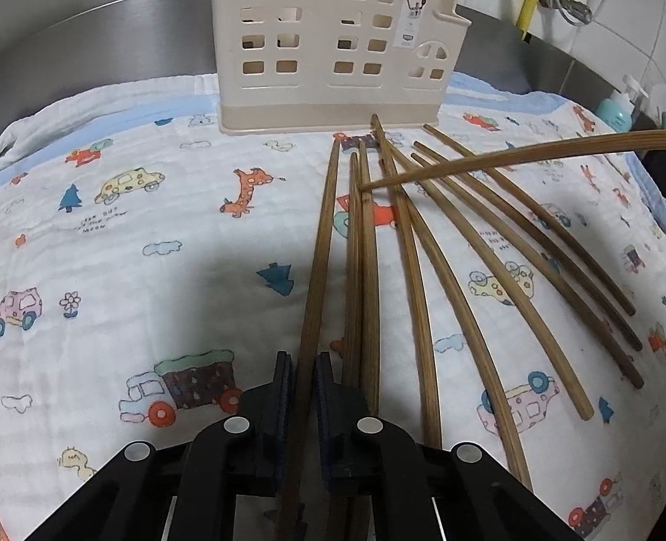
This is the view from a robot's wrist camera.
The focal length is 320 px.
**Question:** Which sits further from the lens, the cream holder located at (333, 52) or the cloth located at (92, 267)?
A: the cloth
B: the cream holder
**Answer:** B: the cream holder

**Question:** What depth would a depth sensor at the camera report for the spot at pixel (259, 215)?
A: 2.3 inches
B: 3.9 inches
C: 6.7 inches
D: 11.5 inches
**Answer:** C: 6.7 inches

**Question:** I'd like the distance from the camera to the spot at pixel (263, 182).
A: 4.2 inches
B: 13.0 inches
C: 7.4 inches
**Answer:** C: 7.4 inches

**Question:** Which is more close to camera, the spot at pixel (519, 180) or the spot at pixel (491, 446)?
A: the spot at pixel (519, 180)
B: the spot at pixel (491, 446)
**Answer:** B: the spot at pixel (491, 446)

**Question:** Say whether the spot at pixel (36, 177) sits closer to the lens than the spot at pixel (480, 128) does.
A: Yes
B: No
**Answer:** A: Yes

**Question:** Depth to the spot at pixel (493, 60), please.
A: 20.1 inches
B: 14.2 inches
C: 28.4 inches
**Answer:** B: 14.2 inches

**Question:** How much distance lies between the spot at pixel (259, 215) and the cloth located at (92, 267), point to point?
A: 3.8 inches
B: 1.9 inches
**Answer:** A: 3.8 inches

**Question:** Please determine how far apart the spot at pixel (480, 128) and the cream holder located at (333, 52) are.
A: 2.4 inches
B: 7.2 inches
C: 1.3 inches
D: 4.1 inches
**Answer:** B: 7.2 inches

